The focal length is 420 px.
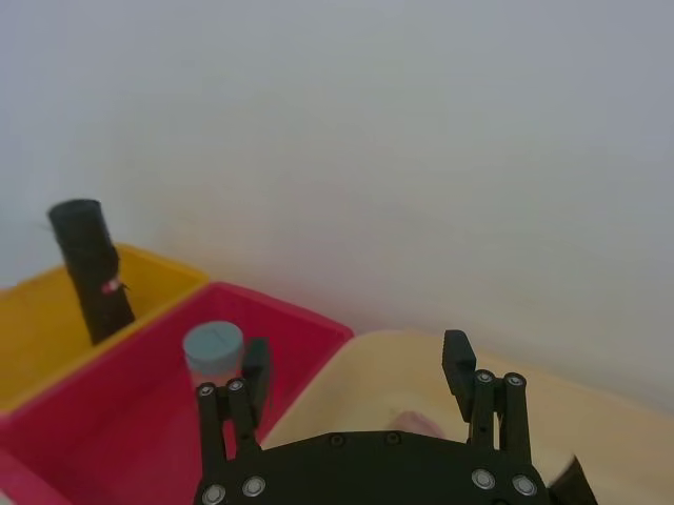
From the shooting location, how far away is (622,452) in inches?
12.74

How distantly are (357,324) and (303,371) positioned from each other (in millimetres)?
83

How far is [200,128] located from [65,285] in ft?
0.810

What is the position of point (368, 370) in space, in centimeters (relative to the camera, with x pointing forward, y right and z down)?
(39.0, 2.9, 11.2)

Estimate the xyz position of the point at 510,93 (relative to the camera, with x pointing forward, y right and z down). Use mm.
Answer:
(307, 129, -118)

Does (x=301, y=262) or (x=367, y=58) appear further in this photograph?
(x=301, y=262)

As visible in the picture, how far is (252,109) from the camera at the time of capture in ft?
1.401

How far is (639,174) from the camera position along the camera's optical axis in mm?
287

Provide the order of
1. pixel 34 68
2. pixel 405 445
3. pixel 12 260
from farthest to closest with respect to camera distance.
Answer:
pixel 12 260 → pixel 34 68 → pixel 405 445

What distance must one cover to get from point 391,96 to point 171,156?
30.1cm

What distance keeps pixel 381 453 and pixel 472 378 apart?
0.057 m

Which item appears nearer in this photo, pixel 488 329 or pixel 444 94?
pixel 444 94

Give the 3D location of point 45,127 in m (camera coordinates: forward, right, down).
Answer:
(0.620, -0.439, -0.187)

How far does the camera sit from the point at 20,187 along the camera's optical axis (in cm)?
73.2

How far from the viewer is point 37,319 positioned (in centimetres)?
47.0

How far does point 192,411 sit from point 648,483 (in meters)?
0.387

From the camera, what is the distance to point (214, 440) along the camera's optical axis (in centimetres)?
12.7

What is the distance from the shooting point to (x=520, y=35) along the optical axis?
0.953 ft

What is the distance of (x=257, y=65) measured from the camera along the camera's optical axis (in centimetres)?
40.3

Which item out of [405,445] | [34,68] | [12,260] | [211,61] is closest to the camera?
[405,445]

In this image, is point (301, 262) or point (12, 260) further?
point (12, 260)

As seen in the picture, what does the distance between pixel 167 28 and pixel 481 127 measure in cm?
34.5

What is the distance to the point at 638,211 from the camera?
0.973 ft
